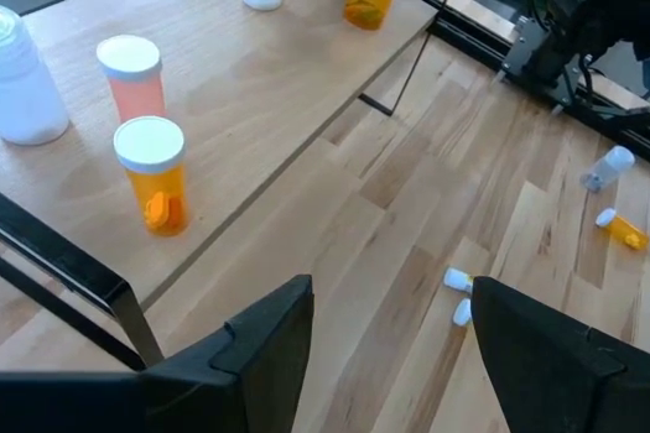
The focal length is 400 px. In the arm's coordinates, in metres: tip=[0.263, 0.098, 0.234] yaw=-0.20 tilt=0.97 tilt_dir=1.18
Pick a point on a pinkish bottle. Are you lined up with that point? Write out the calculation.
Pinkish bottle: pixel (129, 55)
Spot straight below the gripper: (293, 426)
Offset right in the image: about -0.114 m
Offset up in the image: about 0.123 m
Image right, in the arm's axes = (cos(yaw), sin(yaw)) = (cos(-0.20), sin(-0.20)) = (0.980, -0.199)
Image up, in the arm's axes = (-sin(yaw), cos(yaw)) = (0.199, 0.980)
Move = offset right * image right + offset up * image up = -0.114 * (0.980, -0.199) + 0.123 * (0.199, 0.980) = (-0.087, 0.143) m
Target = tip + move = (0.263, 0.098) + (-0.087, 0.143) = (0.176, 0.241) m
Length of the move = sqrt((-0.087)^2 + 0.143^2) = 0.167 m
Lined up (within 0.02 m)? 0.167 >= 0.02, so no
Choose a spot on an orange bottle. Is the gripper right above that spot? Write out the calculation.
Orange bottle: pixel (147, 137)
Spot straight below the gripper: (293, 426)
Offset right in the image: about -0.092 m
Offset up in the image: about 0.075 m
Image right, in the arm's axes = (cos(yaw), sin(yaw)) = (cos(-0.20), sin(-0.20)) = (0.980, -0.199)
Image up, in the arm's axes = (-sin(yaw), cos(yaw)) = (0.199, 0.980)
Move = offset right * image right + offset up * image up = -0.092 * (0.980, -0.199) + 0.075 * (0.199, 0.980) = (-0.075, 0.092) m
Target = tip + move = (0.263, 0.098) + (-0.075, 0.092) = (0.188, 0.190) m
Length of the move = sqrt((-0.075)^2 + 0.092^2) = 0.119 m
Lined up (within 0.02 m)? 0.119 >= 0.02, so no
